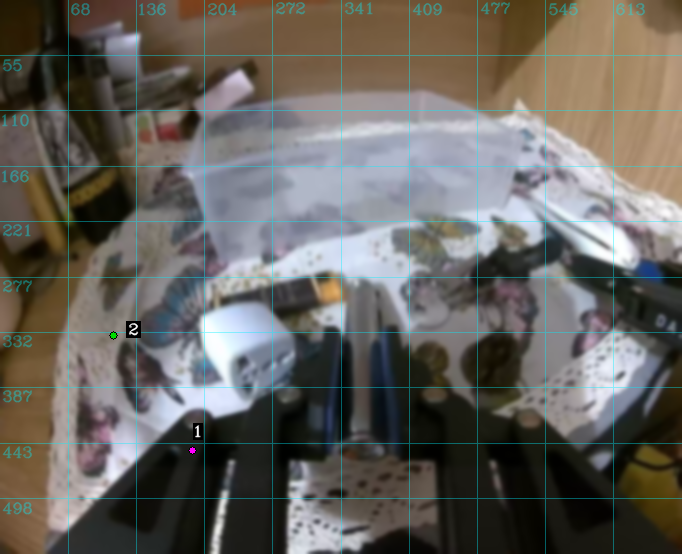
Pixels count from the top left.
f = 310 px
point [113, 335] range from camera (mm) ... 150
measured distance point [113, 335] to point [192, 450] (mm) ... 145
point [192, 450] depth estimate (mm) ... 54
